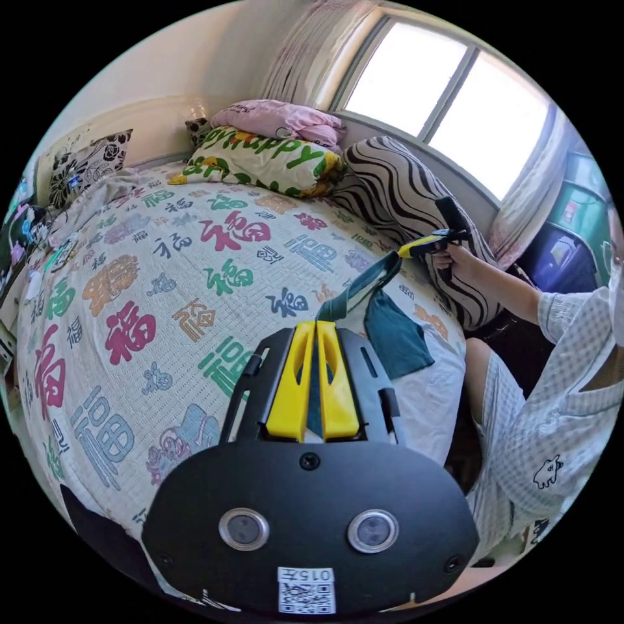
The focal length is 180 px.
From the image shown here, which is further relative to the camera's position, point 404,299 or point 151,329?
point 404,299

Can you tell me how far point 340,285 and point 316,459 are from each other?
1.512 ft

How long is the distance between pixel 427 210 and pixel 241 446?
84.3 cm

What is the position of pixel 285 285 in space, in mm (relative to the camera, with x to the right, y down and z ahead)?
(-69, -77, 418)

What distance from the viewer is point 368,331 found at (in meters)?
0.414

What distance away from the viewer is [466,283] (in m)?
0.564

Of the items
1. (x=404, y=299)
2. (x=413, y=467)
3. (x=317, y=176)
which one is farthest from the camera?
(x=317, y=176)

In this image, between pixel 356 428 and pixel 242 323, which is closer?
pixel 356 428

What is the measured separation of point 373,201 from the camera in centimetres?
79.7

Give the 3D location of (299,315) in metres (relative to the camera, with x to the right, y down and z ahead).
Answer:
(-0.033, -0.007, 0.382)

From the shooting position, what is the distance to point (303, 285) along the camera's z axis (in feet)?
1.431

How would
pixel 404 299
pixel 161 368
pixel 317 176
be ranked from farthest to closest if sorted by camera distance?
1. pixel 317 176
2. pixel 404 299
3. pixel 161 368

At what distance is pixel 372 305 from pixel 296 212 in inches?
19.76

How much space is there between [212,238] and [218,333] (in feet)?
0.985

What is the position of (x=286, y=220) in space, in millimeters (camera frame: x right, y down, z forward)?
(-104, -360, 607)

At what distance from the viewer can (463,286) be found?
57.2cm

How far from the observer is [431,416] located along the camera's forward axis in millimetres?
345

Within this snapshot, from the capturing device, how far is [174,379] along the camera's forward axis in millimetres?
238

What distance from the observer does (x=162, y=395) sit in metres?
0.217

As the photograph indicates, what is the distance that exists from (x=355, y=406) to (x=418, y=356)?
1.464 ft

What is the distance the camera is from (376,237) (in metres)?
0.805

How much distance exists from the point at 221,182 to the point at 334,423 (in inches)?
41.86
